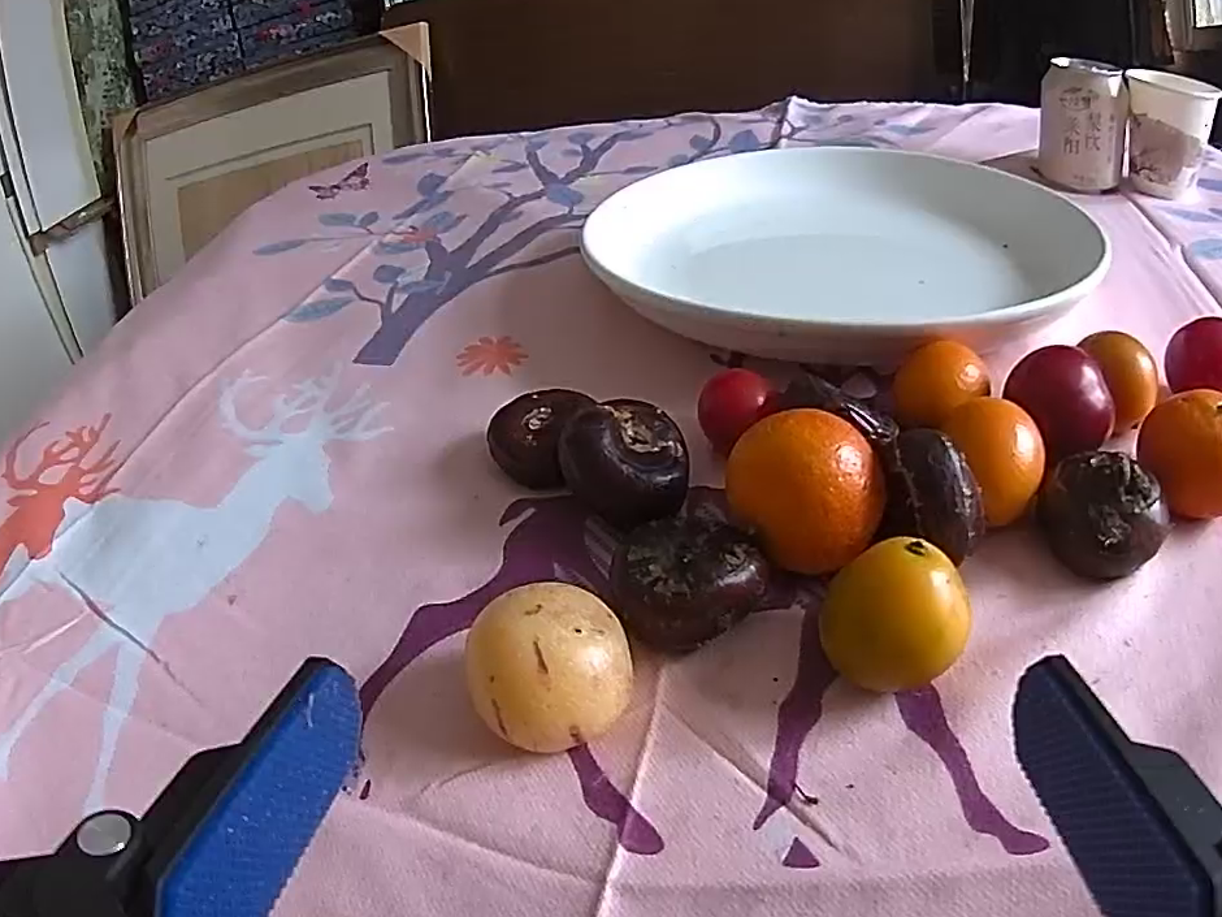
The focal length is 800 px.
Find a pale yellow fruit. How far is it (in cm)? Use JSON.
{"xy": [547, 653], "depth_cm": 17.5}
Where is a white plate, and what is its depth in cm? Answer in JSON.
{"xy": [836, 254], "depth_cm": 40.4}
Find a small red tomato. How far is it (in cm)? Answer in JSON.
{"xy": [1204, 354], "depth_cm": 26.4}
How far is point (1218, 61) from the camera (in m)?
1.029
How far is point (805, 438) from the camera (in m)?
0.212
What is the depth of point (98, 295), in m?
1.214
